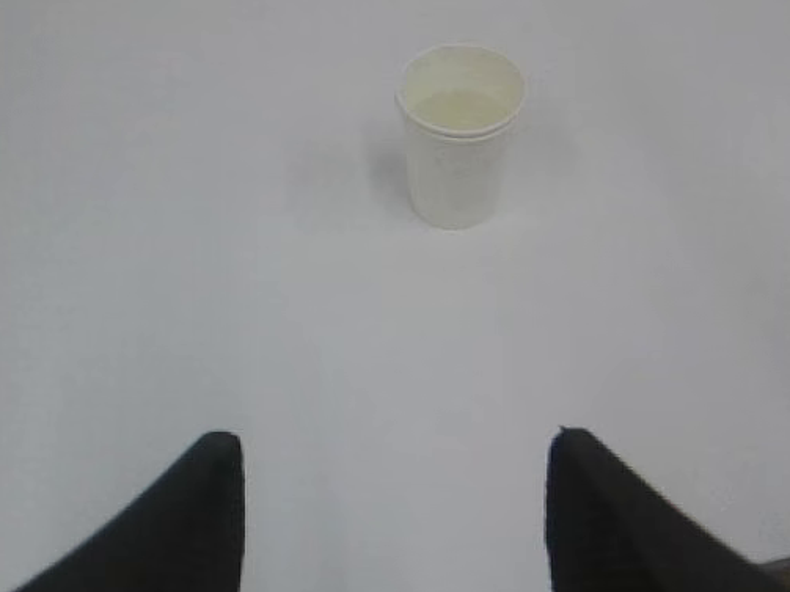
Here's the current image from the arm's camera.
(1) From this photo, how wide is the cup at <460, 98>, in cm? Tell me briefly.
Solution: Something like 5.5 centimetres.
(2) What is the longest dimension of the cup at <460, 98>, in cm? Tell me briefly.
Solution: Best guess, 10.3 centimetres.
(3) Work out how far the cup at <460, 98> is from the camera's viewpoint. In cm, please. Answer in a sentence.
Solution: I'd say 44.5 centimetres.
